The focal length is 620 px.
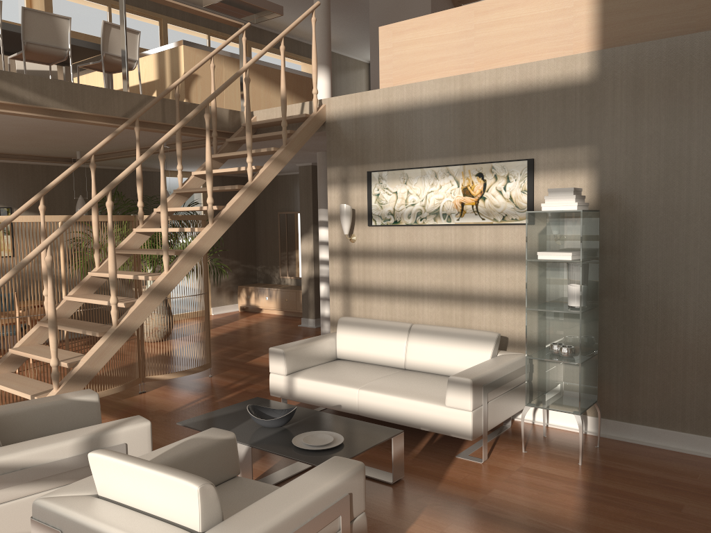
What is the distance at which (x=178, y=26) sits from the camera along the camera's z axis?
9743mm

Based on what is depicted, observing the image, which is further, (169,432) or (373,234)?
(373,234)

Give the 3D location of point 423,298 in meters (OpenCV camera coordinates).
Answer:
(0.58, 0.27, 5.24)

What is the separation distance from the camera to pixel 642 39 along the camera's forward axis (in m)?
4.25

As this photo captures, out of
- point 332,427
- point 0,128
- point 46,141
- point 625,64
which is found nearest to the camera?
point 332,427

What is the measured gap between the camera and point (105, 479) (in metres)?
2.22

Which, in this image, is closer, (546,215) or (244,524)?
(244,524)

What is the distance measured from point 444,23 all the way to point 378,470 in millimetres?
3613

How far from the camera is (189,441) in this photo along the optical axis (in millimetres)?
2775

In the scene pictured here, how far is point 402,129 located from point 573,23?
5.04 feet

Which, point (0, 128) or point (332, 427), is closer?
point (332, 427)

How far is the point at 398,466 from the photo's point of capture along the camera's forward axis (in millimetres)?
3655

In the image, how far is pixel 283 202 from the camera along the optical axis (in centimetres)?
1076

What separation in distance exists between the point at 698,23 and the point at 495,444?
3.10 meters

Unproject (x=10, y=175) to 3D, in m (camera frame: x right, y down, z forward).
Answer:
(-4.41, -1.16, 7.85)

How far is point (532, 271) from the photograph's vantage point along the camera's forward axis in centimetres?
408

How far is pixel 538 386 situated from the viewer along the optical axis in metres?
4.23

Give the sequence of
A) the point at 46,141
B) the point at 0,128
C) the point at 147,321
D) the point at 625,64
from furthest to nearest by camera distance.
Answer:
the point at 147,321, the point at 46,141, the point at 0,128, the point at 625,64

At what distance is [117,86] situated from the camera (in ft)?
25.6

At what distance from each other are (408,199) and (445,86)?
0.97 meters

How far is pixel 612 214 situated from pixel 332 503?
2975mm

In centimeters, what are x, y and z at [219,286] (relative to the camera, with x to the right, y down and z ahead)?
(-234, 34, 1061)

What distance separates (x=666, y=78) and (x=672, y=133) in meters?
0.36
